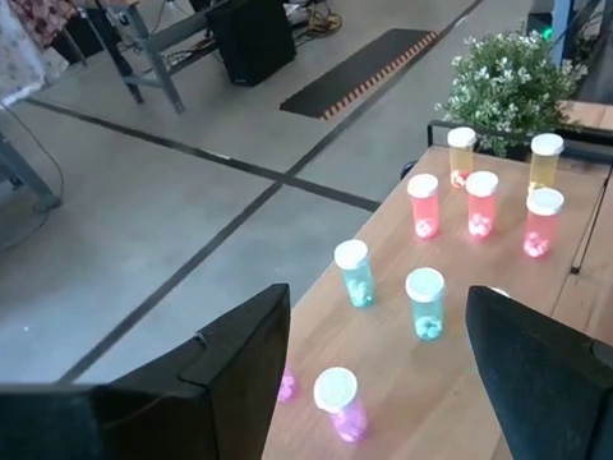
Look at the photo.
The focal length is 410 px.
How much depth separates pixel 308,251 from pixel 377,31? Give it in centimetres.
About 171 centimetres.

I want to know how far pixel 190,152 is from the camera. Give it in centimetres.
About 277 centimetres.

Seen from the camera, which is farther off, pixel 212,197 or pixel 342,239?
Pixel 212,197.

Tell me whether pixel 437,331 is closer to the camera than pixel 79,96.
Yes.

